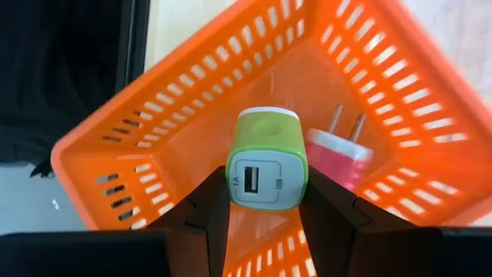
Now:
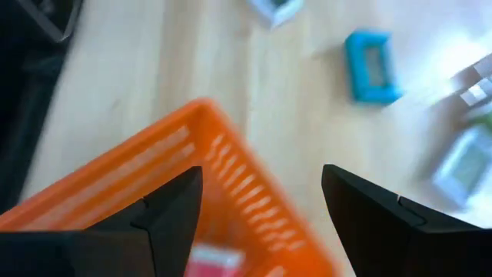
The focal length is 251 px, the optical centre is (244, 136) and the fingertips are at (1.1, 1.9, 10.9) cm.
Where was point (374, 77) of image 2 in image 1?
out of view
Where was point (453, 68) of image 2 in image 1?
out of view
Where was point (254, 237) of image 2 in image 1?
[381, 131]
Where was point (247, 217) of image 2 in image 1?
[374, 107]
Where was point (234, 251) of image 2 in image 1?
[361, 146]
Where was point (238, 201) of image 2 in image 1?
[364, 88]
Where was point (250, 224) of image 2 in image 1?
[378, 116]
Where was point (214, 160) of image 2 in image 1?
[335, 36]
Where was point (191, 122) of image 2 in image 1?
out of view
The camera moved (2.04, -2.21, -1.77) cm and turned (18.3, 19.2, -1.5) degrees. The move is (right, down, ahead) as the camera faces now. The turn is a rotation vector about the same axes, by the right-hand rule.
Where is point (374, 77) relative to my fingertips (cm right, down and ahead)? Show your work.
Same point in image 1: out of view, so can't triangulate
Depth by eye ≈ 21.2 cm
Right of the camera ≈ 11.1 cm
Down from the camera ≈ -5.1 cm
From the fingertips = (right, down, depth) - fingertips = (11.1, -5.1, 21.2) - (1.1, 1.9, 10.9) = (10.0, -7.0, 10.3) cm
Between the fingers? no
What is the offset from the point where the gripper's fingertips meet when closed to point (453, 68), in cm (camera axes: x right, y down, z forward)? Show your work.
Same point in image 1: out of view, so can't triangulate
Depth by eye ≈ 24.2 cm
Right of the camera ≈ 20.5 cm
Down from the camera ≈ -6.7 cm
From the fingertips = (right, down, depth) - fingertips = (20.5, -6.7, 24.2) - (1.1, 1.9, 10.9) = (19.4, -8.6, 13.3) cm
Between the fingers? no
